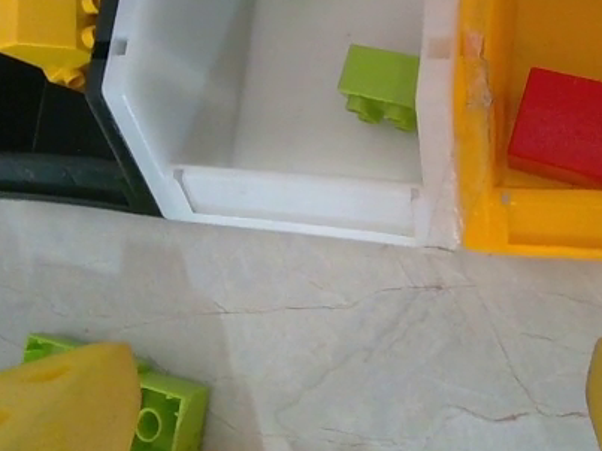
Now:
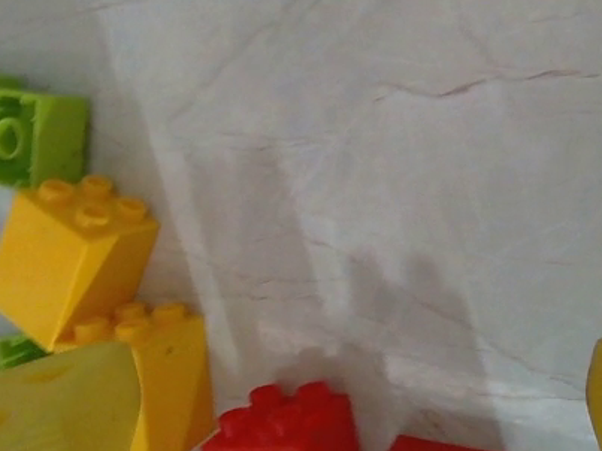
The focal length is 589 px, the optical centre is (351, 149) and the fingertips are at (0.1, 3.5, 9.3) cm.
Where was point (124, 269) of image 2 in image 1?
out of view
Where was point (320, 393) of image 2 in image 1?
out of view
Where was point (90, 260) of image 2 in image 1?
out of view
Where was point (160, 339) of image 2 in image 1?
out of view
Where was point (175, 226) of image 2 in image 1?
out of view
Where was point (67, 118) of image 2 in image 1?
[196, 407]
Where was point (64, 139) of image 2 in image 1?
[192, 425]
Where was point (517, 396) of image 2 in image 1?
out of view
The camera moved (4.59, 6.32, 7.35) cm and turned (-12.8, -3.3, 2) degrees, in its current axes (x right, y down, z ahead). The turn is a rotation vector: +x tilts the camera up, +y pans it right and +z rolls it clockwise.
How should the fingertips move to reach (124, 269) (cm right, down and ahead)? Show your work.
Match in image 1: out of view, so can't triangulate
Estimated depth ≈ 18.7 cm
Right of the camera = (x − centre x) × depth / focal length = (124 − 351) × 18.7 / 589 = -7.2 cm
Down from the camera = (y − centre y) × depth / focal length = (269 − 149) × 18.7 / 589 = 3.8 cm
From the fingertips = (right, down, depth) − fingertips = (-7.2, 3.8, 18.7) − (0.1, 3.5, 9.3) = (-7.3, 0.3, 9.4) cm
Between the fingers? no
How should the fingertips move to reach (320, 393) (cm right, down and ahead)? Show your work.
Match in image 1: out of view, so can't triangulate
Estimated depth ≈ 16.7 cm
Right of the camera = (x − centre x) × depth / focal length = (320 − 351) × 16.7 / 589 = -0.9 cm
Down from the camera = (y − centre y) × depth / focal length = (393 − 149) × 16.7 / 589 = 6.9 cm
From the fingertips = (right, down, depth) − fingertips = (-0.9, 6.9, 16.7) − (0.1, 3.5, 9.3) = (-1.0, 3.4, 7.4) cm
Between the fingers? no
